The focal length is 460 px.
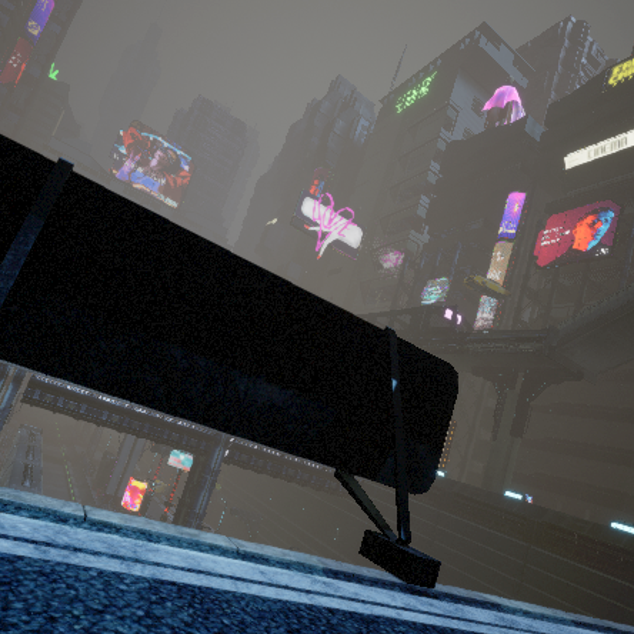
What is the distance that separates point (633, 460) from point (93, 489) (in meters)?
52.4

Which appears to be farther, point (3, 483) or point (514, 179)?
point (514, 179)

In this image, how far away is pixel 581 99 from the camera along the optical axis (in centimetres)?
5065

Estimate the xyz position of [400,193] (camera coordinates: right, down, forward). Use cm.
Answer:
(1330, -2024, 8074)

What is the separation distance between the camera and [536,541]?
986 inches

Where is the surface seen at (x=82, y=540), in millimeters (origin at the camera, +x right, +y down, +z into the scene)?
(-1439, 1370, 2538)

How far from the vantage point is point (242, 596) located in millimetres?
2617

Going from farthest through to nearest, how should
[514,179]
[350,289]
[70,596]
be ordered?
[350,289] > [514,179] > [70,596]

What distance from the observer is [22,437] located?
155 ft

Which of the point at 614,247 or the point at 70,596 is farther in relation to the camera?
the point at 614,247

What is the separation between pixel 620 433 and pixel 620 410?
8.53 feet

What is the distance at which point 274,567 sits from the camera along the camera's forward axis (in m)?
3.56

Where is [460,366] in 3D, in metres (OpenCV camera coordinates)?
(11.45, 4.22, 38.95)

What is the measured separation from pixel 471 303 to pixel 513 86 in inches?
1946

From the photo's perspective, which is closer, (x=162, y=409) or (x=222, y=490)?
(x=162, y=409)

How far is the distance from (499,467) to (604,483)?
7.84 m

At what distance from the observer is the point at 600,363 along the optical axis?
31.1 metres

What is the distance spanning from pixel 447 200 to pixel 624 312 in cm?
3619

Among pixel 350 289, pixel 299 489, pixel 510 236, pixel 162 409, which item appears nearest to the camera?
pixel 162 409

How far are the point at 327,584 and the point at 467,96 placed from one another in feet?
295

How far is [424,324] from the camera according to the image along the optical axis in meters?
39.3

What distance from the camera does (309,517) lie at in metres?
39.9

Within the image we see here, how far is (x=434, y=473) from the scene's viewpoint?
277 inches
